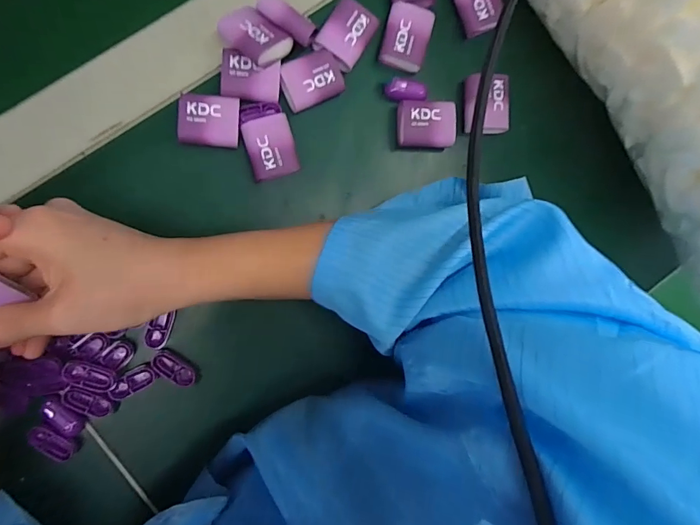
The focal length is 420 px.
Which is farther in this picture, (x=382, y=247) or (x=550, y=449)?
(x=382, y=247)

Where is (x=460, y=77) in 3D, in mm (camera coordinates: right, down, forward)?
(88, -149, 353)

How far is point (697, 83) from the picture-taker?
0.26 metres

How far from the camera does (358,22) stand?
1.033ft

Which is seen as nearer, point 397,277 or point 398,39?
point 397,277

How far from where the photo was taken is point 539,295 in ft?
0.71

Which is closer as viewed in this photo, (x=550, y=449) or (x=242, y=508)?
(x=550, y=449)

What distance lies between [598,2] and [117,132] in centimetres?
32.6

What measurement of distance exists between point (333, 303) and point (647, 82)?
0.24m

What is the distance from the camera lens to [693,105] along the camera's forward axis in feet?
0.88

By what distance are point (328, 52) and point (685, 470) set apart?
11.78 inches

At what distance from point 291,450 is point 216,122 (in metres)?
0.22

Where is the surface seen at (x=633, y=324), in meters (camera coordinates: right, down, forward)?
(0.132, 0.029, 0.213)

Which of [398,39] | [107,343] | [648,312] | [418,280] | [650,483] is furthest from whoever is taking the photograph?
[398,39]

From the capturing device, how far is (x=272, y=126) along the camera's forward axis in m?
0.30

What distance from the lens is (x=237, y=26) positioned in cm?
28.5

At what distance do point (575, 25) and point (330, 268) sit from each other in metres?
0.24

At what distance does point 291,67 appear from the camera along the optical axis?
0.30 meters

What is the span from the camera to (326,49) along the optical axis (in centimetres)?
31.0

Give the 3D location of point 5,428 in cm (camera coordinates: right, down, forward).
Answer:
(-24.2, 11.7, 27.7)

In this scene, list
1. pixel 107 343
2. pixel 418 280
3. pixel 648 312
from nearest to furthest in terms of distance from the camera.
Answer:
pixel 648 312 → pixel 418 280 → pixel 107 343

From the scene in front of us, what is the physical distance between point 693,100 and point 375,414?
25.8 cm

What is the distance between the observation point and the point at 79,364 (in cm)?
27.3
